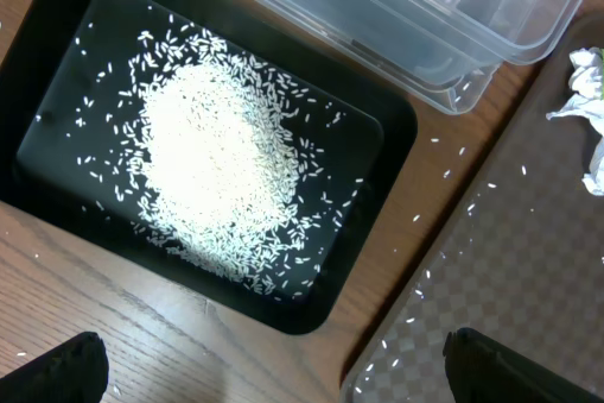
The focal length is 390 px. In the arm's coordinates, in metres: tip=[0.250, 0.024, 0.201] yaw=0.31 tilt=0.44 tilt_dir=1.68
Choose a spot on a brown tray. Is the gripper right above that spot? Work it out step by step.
Brown tray: pixel (514, 279)
Spot straight below the gripper: (246, 252)
Offset right in the picture ≈ 0.224 m
Offset up in the picture ≈ -0.025 m
Picture right, in the arm's axes = (cos(yaw), sin(yaw)) = (cos(0.31), sin(0.31)) = (0.952, 0.305)
Picture up, in the arm's axes = (-sin(yaw), cos(yaw)) = (-0.305, 0.952)
Move = offset right * picture right + offset up * picture up = 0.224 * (0.952, 0.305) + (-0.025) * (-0.305, 0.952) = (0.221, 0.045) m
Target = tip + move = (0.250, 0.024) + (0.221, 0.045) = (0.471, 0.069) m
Length of the move = sqrt(0.221^2 + 0.045^2) = 0.226 m
Lined up (within 0.02 m)? 0.226 >= 0.02, so no
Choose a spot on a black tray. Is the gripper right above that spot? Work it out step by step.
Black tray: pixel (21, 153)
Spot straight below the gripper: (246, 252)
Offset right in the picture ≈ -0.170 m
Offset up in the picture ≈ 0.073 m
Picture right, in the arm's axes = (cos(yaw), sin(yaw)) = (cos(0.31), sin(0.31)) = (0.952, 0.305)
Picture up, in the arm's axes = (-sin(yaw), cos(yaw)) = (-0.305, 0.952)
Move = offset right * picture right + offset up * picture up = -0.170 * (0.952, 0.305) + 0.073 * (-0.305, 0.952) = (-0.184, 0.018) m
Target = tip + move = (0.250, 0.024) + (-0.184, 0.018) = (0.066, 0.042) m
Length of the move = sqrt((-0.184)^2 + 0.018^2) = 0.185 m
Lined up (within 0.02 m)? 0.185 >= 0.02, so no
